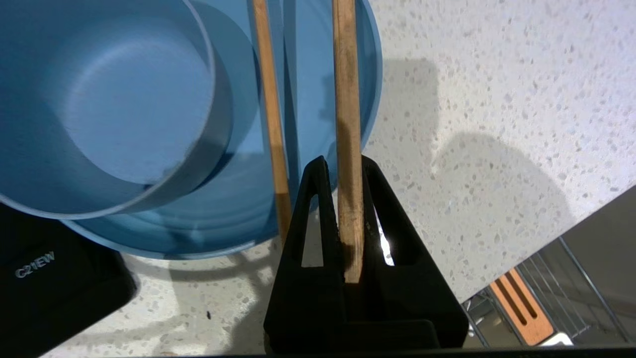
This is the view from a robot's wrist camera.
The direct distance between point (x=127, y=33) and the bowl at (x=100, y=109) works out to 5.2 centimetres.
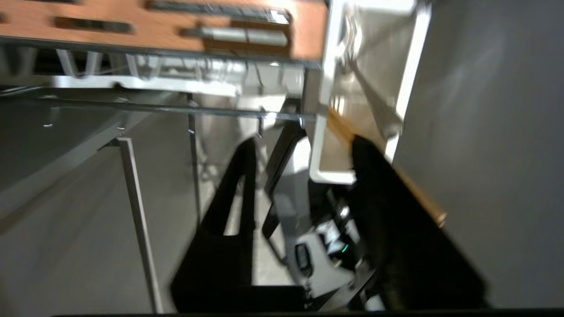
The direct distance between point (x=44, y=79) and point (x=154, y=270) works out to 41.4 centimetres.
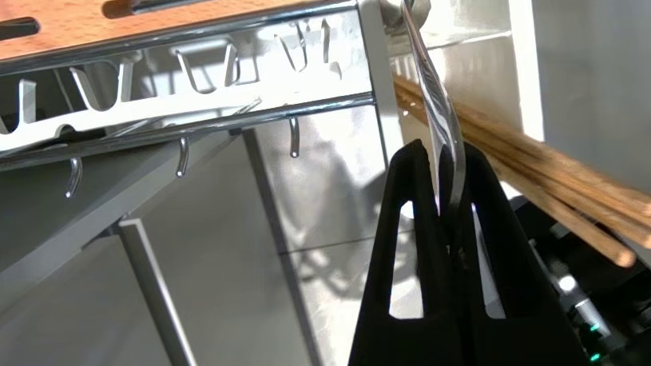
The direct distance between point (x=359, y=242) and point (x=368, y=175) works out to 13.4 centimetres.
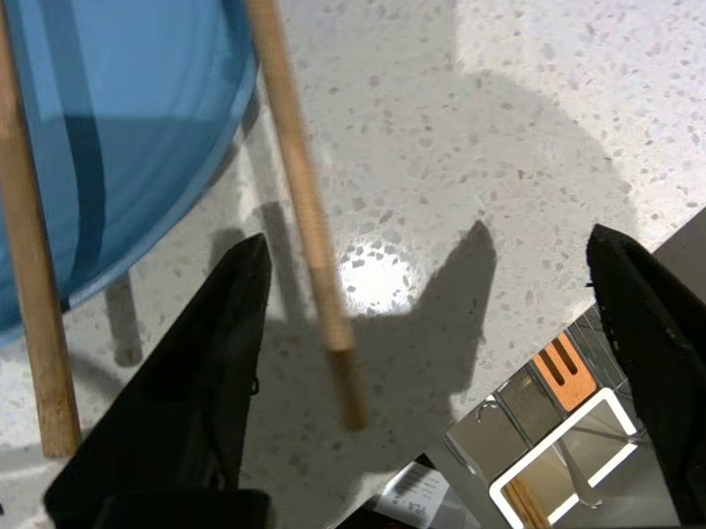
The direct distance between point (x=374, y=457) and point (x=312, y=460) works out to 2.2 centimetres.
